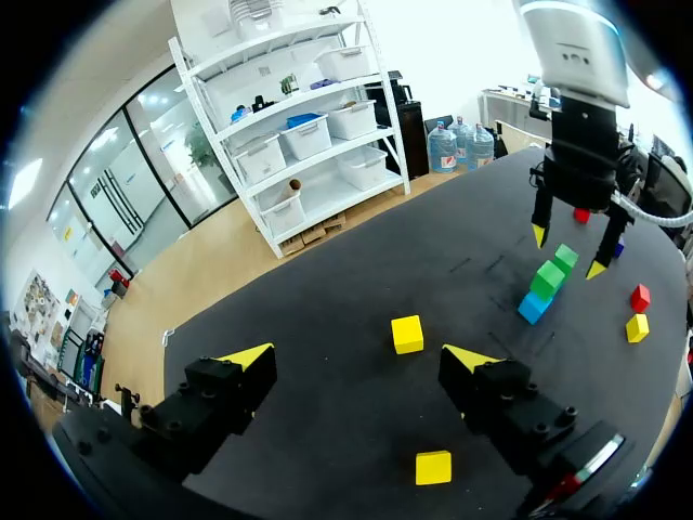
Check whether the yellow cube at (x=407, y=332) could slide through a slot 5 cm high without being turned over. Yes
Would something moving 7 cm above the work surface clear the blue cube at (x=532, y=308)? Yes
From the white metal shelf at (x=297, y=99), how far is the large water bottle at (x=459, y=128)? 135.9 cm
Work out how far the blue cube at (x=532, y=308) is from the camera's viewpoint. 20.0 cm
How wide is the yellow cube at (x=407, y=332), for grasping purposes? 2.9 cm
